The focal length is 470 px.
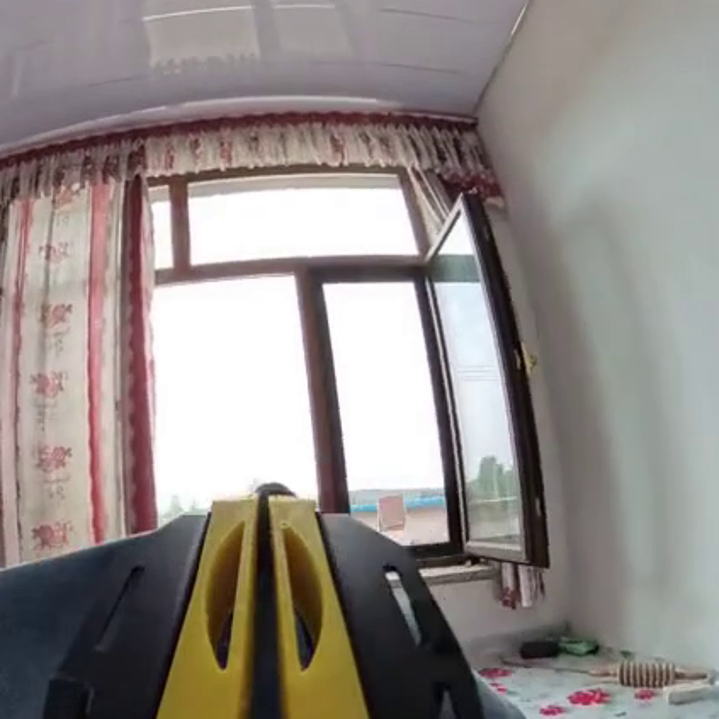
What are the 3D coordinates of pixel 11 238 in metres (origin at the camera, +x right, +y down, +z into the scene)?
(-1.454, -0.638, 1.741)

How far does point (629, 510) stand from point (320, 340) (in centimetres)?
135.3

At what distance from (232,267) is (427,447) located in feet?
3.735

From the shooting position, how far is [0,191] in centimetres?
183.5

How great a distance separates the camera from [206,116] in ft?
7.103

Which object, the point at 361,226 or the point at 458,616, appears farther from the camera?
the point at 361,226

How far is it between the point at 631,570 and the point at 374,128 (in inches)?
86.12

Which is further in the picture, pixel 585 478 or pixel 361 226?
pixel 361 226

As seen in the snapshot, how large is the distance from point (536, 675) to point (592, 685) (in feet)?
0.791

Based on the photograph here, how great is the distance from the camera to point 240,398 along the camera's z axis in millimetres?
1875

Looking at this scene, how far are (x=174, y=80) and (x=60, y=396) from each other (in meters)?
1.485

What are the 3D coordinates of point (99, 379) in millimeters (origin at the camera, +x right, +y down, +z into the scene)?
(-962, 35, 1618)

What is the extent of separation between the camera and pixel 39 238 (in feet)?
5.882

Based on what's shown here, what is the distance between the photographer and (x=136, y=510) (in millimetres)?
1458

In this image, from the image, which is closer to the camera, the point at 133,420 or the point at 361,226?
the point at 133,420

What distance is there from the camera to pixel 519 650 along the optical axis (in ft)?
5.743

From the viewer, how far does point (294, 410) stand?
6.279ft

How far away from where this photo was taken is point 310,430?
6.238 feet

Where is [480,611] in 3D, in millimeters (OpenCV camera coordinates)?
(542, 980, 1763)

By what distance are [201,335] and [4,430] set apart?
886mm

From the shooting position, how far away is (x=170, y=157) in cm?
205.4
